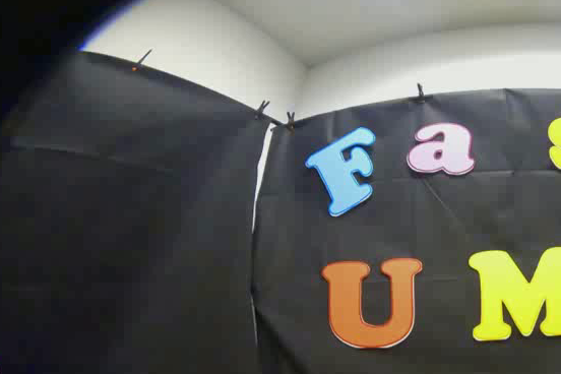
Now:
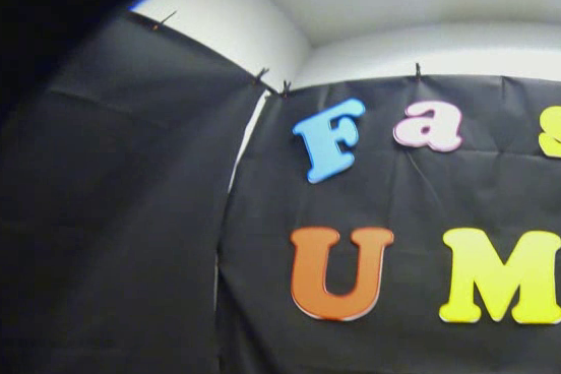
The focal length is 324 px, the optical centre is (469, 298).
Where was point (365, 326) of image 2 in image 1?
[404, 351]
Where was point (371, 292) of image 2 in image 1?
[407, 319]
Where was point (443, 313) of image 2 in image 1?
[476, 333]
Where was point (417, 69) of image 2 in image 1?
[419, 89]
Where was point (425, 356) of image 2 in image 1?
out of view
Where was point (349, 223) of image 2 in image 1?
[376, 254]
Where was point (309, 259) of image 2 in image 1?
[343, 293]
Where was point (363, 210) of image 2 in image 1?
[388, 241]
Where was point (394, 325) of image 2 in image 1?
[431, 348]
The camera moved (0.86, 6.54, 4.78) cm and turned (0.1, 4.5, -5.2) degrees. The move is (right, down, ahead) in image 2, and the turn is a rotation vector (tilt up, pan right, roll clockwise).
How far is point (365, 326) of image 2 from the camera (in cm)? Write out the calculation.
Same point in image 1: (404, 351)
Lens distortion: too large to triangulate
Estimated depth ≈ 81.3 cm
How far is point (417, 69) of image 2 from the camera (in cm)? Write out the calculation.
Same point in image 1: (419, 89)
Lens distortion: too large to triangulate
Estimated depth ≈ 89.7 cm
